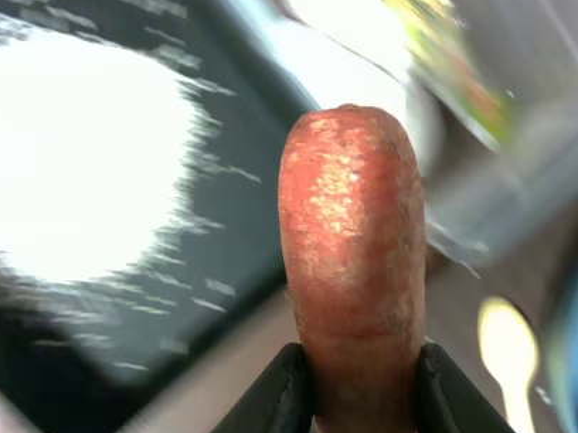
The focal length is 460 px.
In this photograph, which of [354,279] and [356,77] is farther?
[356,77]

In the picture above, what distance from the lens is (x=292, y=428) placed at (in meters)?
0.08

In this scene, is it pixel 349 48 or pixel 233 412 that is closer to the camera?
pixel 233 412

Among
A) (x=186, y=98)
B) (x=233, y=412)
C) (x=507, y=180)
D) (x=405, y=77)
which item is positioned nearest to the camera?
(x=233, y=412)

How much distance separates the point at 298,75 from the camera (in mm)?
242

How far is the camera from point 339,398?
0.08 m

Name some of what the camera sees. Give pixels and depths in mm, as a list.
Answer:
- yellow-green wrapper (438, 36): 227 mm

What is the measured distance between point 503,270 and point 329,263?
0.781ft

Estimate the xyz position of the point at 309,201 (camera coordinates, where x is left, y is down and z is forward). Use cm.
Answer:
(-0.4, -0.3, 7.7)

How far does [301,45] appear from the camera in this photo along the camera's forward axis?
0.24m

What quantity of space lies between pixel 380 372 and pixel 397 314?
0.037 feet

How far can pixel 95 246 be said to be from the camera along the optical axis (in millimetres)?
255

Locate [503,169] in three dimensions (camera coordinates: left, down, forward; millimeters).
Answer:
(-109, -24, 220)

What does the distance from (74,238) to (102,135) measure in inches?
2.17

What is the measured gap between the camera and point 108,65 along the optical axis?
0.821 ft

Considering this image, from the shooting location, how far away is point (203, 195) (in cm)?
25.8

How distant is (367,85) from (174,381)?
0.19 meters

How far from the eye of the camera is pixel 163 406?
26.7 cm
